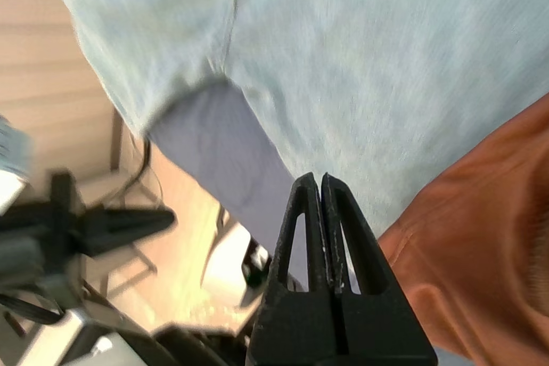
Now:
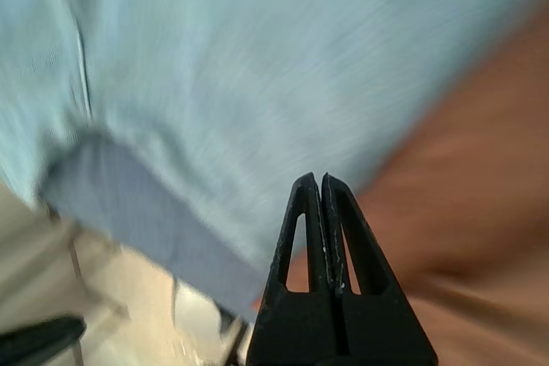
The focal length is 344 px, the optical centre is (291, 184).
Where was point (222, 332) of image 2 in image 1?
[243, 306]
